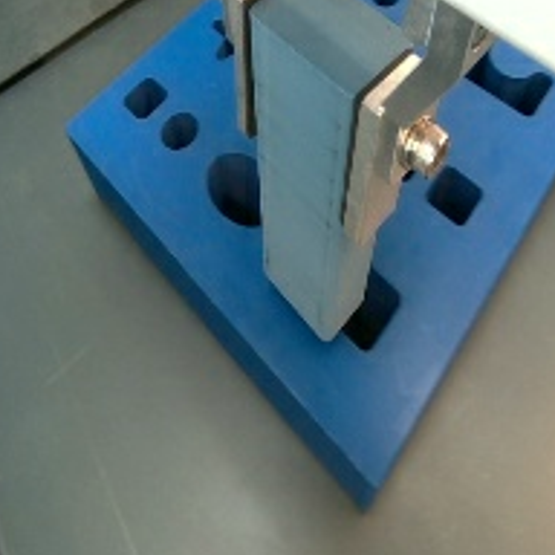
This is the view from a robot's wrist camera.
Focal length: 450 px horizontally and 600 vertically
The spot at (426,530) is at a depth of 210mm.
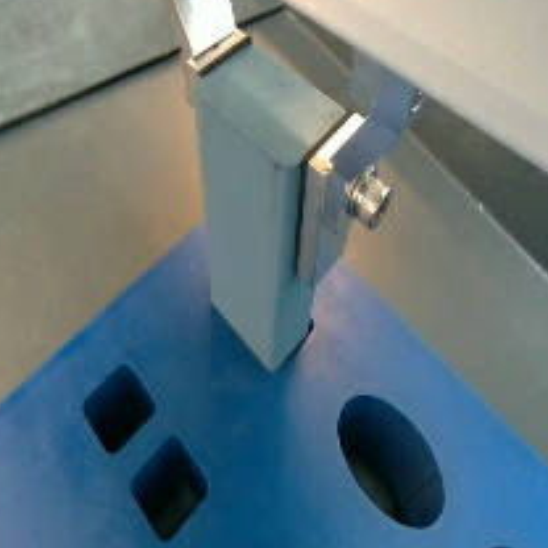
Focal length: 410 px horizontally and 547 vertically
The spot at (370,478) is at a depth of 200mm.
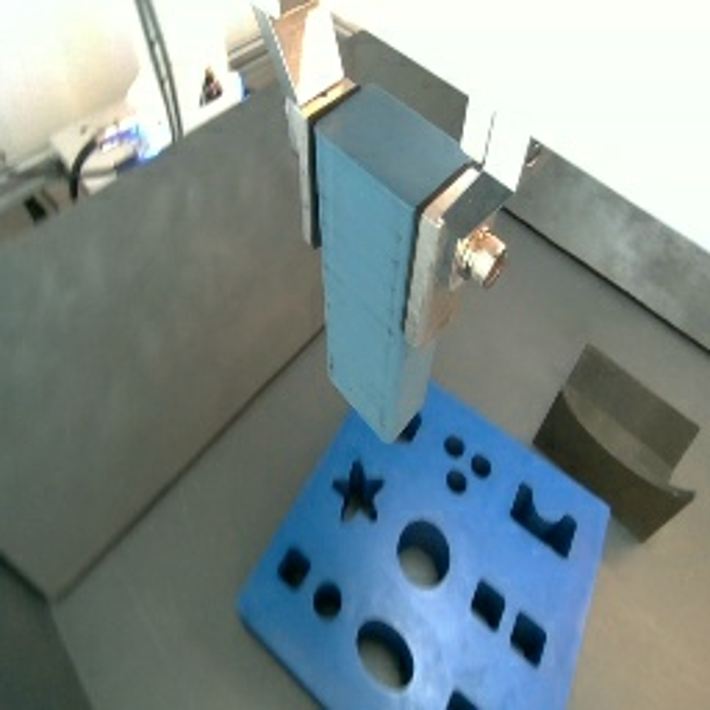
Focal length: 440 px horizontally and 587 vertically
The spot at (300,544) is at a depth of 350mm.
